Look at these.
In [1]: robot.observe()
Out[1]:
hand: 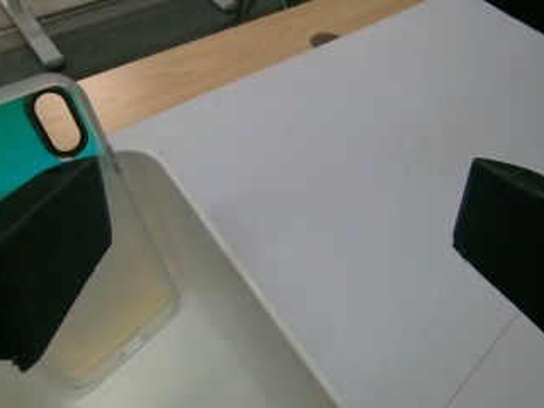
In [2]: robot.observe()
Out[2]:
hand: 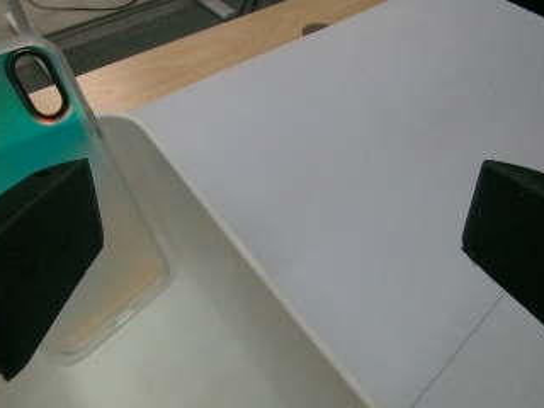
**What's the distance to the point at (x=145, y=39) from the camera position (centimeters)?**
152.5 centimetres

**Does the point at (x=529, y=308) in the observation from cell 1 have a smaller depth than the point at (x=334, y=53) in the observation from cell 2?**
yes

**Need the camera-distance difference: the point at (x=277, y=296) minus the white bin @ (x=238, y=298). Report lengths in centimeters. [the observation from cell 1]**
8.1 centimetres

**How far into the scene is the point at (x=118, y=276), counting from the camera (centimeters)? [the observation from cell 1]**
20.0 centimetres

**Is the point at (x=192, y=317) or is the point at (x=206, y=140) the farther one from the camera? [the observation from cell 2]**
the point at (x=206, y=140)

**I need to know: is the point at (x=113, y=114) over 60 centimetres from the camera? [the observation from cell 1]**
no

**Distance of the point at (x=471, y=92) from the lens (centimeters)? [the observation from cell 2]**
38.2 centimetres

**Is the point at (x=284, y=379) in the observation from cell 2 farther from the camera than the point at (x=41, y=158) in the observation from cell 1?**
yes

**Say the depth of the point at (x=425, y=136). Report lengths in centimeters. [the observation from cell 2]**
33.6 centimetres

